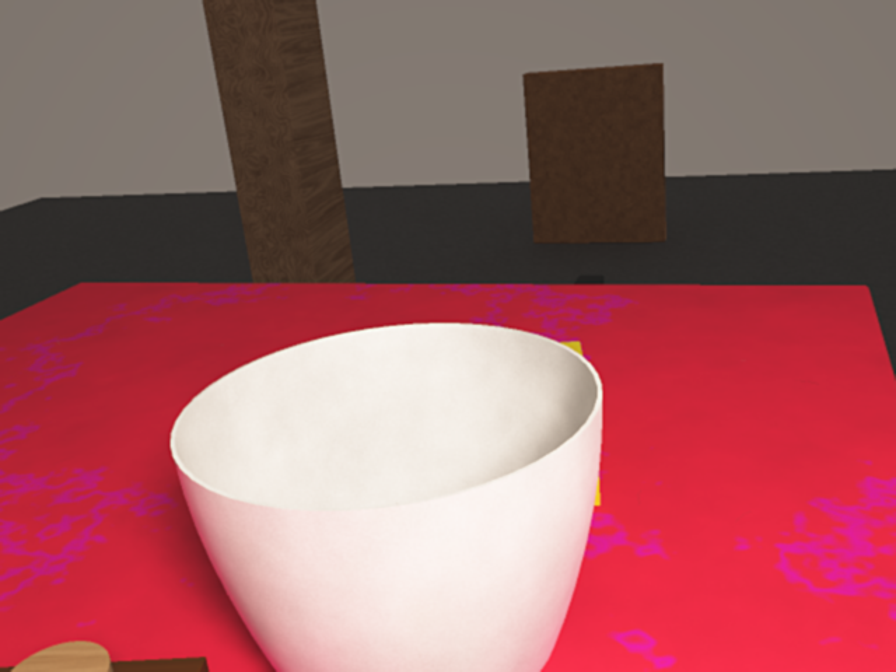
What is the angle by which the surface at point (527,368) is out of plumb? Around 5°
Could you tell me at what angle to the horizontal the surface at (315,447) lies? Around 78°
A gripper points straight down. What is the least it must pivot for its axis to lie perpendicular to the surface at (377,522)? Around 88°
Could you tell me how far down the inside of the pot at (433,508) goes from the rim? Around 3.7 inches
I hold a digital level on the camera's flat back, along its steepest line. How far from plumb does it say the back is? Around 20°
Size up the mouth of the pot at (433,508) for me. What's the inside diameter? Around 5.7 inches
